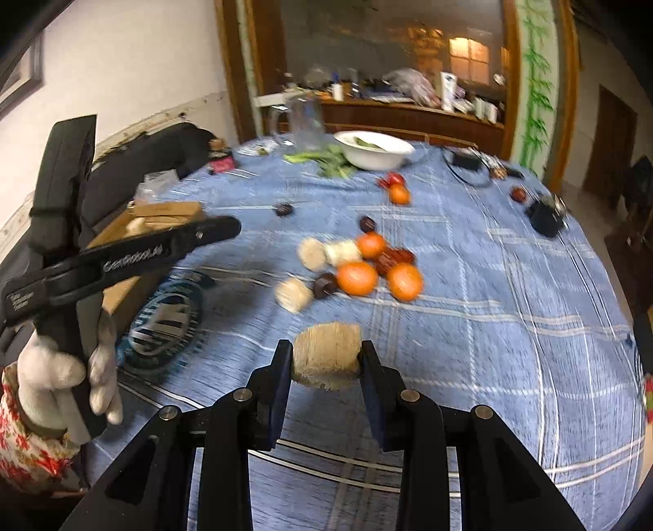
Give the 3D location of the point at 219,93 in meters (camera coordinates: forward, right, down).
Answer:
(1.275, -0.723, -1.317)

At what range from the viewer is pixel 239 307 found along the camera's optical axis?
0.24m

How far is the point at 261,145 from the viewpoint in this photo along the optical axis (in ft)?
2.08

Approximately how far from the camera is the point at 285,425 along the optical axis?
0.513 ft

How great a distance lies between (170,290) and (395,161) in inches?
16.69

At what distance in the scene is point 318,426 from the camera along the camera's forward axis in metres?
0.15

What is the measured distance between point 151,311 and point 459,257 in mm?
363

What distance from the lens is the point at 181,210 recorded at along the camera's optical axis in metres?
0.35

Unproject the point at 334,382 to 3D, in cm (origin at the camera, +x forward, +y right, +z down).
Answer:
(11.0, 0.6, 4.7)

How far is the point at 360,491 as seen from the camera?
0.388 ft

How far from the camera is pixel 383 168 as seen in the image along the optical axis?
427 millimetres

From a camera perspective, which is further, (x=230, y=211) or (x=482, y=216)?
(x=230, y=211)

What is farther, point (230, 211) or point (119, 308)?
point (230, 211)

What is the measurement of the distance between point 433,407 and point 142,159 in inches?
56.28

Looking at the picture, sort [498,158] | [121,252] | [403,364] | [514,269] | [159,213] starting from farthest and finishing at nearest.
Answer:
[498,158] > [159,213] > [514,269] > [403,364] > [121,252]

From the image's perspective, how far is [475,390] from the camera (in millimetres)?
155

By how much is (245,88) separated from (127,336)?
5.360 ft
